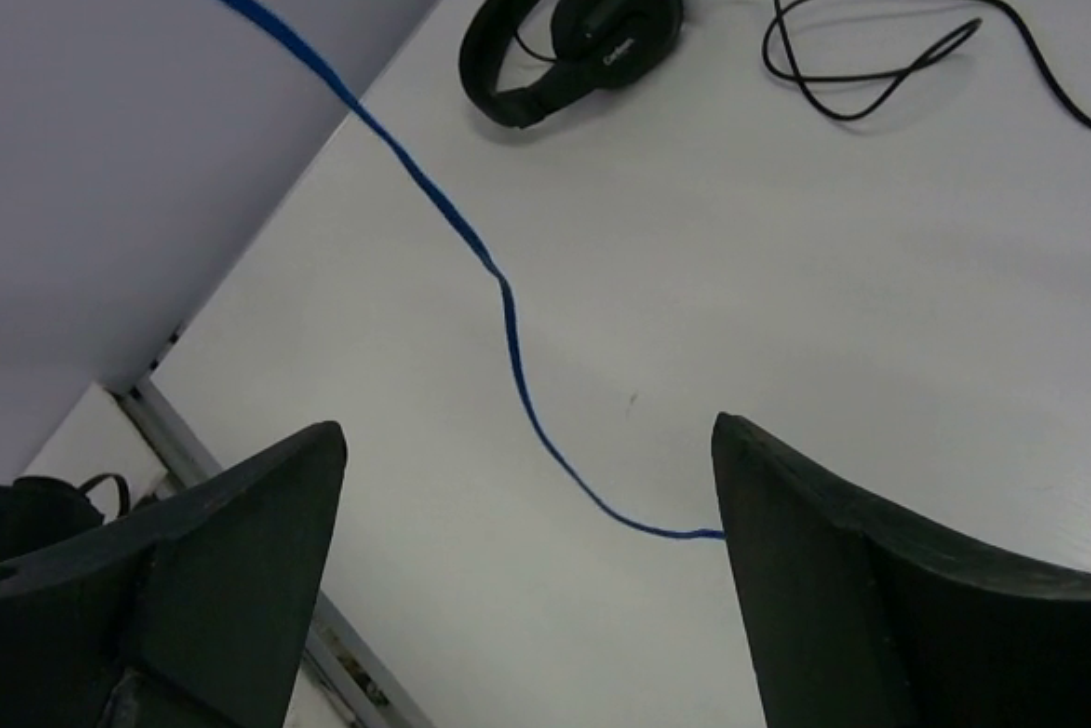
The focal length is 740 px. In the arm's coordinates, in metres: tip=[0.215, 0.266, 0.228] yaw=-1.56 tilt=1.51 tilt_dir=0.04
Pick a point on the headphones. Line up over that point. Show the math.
Headphones: at (617, 21)
Going straight down, the gripper lands at: (787, 649)
Error right in the picture ≈ -0.017 m
Error up in the picture ≈ 0.358 m
Picture right, in the arm's axes = (cos(yaw), sin(yaw)) = (cos(-1.56), sin(-1.56)) = (0.011, -1.000)
Picture up, in the arm's axes = (-sin(yaw), cos(yaw)) = (1.000, 0.011)
Move = error right × picture right + error up × picture up = -0.017 × (0.011, -1.000) + 0.358 × (1.000, 0.011) = (0.358, 0.021) m
Target = tip + move = (0.215, 0.266) + (0.358, 0.021) = (0.573, 0.287) m
Distance to move = √(0.358² + 0.021²) = 0.359 m
Lined up to begin with (within 0.02 m)? 0.359 ≥ 0.02, so no
